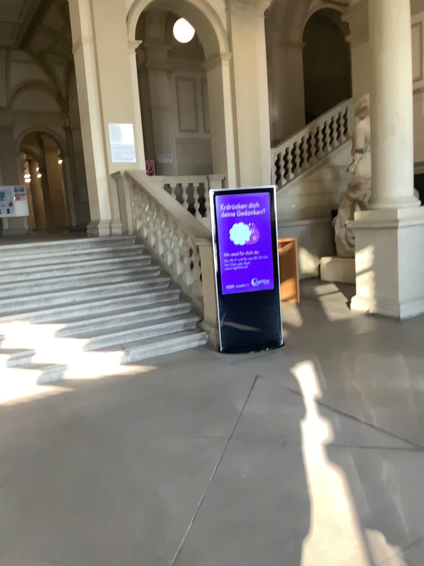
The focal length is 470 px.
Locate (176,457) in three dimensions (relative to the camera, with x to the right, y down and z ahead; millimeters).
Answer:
(-220, 1154, 2984)

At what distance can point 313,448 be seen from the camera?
9.83 feet

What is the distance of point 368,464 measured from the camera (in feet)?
9.10

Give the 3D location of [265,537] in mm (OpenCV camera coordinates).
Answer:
(258, 1243, 2232)

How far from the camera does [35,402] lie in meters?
4.11

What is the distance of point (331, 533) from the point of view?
2211 millimetres

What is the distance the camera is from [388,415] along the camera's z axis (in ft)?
11.1

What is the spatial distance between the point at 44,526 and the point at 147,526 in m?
0.54

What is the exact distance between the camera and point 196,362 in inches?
195

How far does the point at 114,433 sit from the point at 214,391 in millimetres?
1008

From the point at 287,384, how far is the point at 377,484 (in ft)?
5.19

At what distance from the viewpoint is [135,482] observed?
274 centimetres

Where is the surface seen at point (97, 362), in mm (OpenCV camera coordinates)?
(-1213, 913, 4977)

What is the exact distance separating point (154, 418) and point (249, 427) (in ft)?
2.48

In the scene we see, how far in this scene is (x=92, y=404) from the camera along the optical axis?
3.96m

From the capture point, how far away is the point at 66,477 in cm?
284
